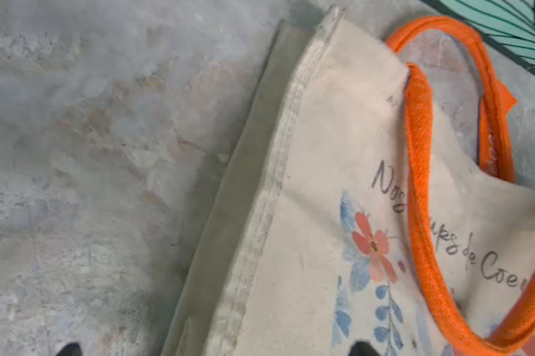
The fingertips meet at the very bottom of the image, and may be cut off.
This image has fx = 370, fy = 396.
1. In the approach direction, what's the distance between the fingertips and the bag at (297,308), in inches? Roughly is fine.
3in
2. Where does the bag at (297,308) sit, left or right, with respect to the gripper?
Right
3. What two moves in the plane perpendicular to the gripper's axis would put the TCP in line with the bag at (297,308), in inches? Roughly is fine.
Right: 2in, down: 3in
